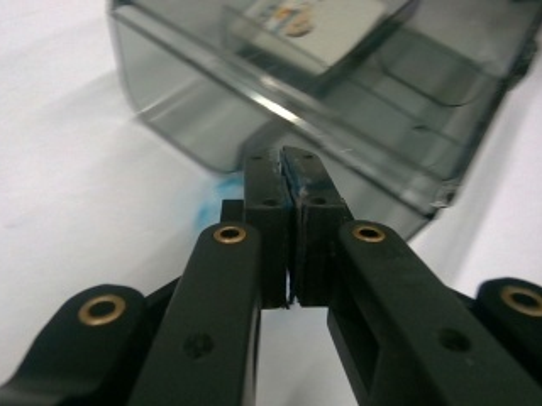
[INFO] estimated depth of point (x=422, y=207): 0.098 m
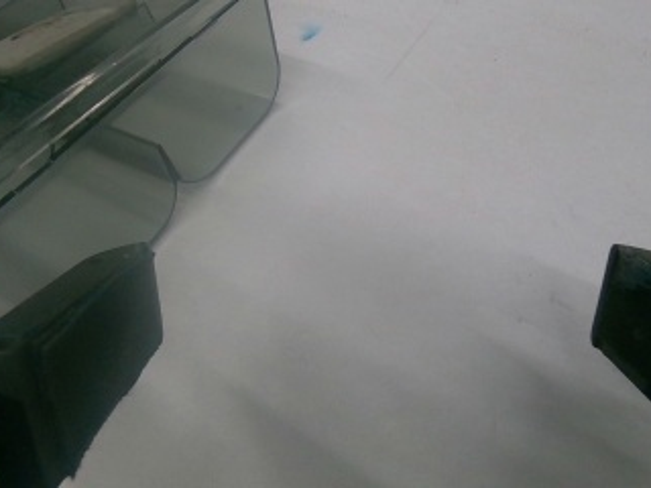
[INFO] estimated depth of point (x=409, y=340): 0.113 m
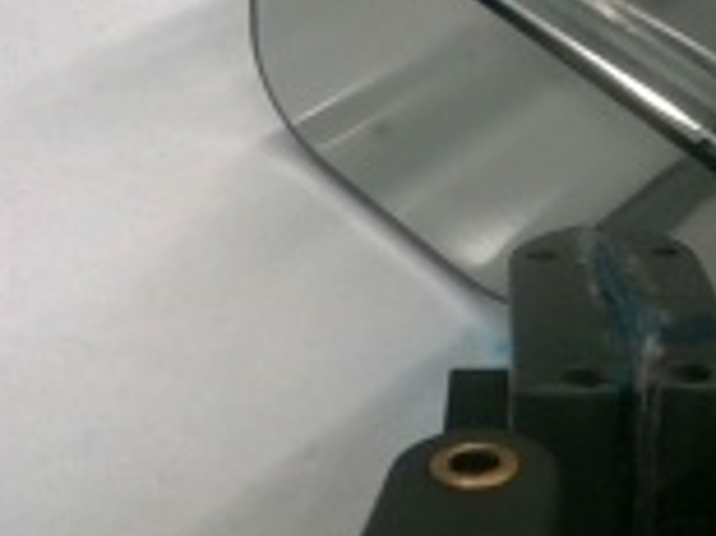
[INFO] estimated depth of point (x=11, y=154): 0.153 m
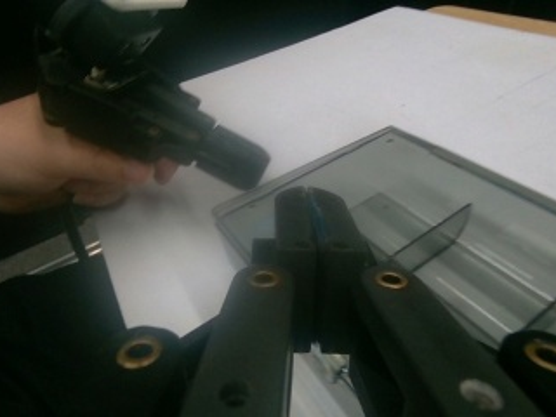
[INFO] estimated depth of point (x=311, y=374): 0.170 m
